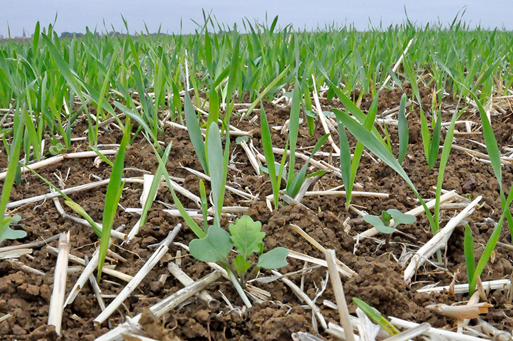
(1) The dry plant stem at x=67, y=192 — real length?
Solution: About 118 mm
(2) The blade of grass at x=112, y=198 — real length?
Solution: About 102 mm
(3) The green wheat seedling at x=290, y=141 — real length?
Solution: About 98 mm
